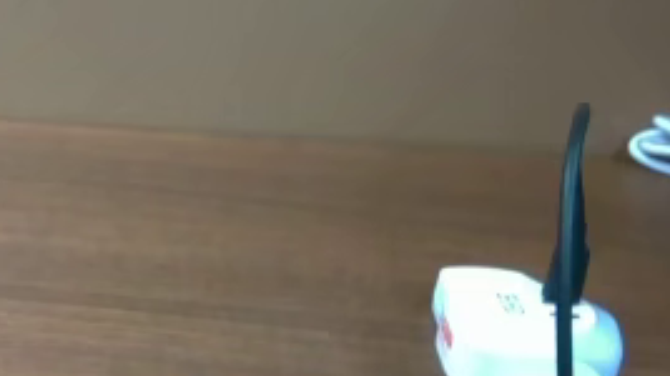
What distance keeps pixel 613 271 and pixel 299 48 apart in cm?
25.7

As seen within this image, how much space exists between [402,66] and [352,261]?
19.7cm

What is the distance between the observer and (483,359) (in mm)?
356

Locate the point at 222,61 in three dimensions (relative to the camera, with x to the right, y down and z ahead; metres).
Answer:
(-0.086, -0.096, 0.611)

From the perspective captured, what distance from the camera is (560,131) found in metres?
0.673

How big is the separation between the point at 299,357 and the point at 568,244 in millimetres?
134

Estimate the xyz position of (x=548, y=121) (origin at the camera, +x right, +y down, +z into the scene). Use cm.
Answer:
(15.7, -5.2, 66.7)

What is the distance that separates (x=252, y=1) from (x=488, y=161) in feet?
0.701

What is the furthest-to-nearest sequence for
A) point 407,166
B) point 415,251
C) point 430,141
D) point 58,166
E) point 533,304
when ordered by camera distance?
point 430,141 → point 407,166 → point 58,166 → point 415,251 → point 533,304

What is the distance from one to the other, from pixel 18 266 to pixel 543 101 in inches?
16.22

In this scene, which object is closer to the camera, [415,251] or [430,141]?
[415,251]

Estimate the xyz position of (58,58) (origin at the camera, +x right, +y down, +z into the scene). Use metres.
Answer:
(-0.210, -0.099, 0.593)

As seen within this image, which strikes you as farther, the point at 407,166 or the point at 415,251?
the point at 407,166

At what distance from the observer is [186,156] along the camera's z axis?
0.592 metres

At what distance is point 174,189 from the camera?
0.542 m

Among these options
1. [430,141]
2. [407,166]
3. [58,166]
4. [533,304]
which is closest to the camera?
[533,304]

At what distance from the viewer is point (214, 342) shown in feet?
1.337

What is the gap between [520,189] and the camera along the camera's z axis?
1.994 ft

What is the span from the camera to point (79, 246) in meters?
0.466

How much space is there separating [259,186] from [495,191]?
16.4 centimetres

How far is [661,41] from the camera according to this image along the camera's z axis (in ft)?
2.122

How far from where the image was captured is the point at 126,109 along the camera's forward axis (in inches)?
24.37

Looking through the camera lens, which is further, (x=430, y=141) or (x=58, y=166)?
(x=430, y=141)
